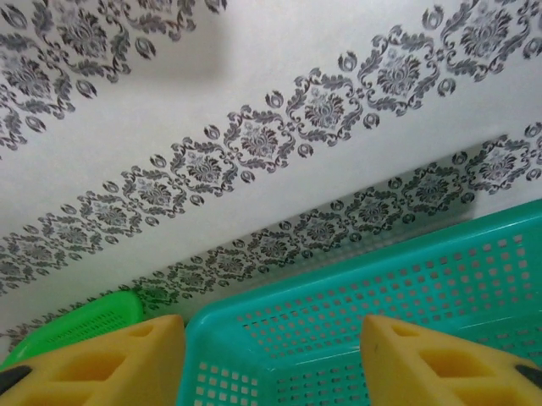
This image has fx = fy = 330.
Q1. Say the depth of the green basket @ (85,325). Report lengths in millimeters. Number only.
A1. 453

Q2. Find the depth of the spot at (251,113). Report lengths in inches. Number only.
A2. 10.4

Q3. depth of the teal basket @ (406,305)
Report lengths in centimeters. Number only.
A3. 29.0

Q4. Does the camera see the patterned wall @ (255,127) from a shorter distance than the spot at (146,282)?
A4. Yes.

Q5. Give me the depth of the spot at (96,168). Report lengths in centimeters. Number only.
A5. 29.9

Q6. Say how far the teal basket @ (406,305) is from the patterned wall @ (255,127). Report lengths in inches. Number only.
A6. 7.9

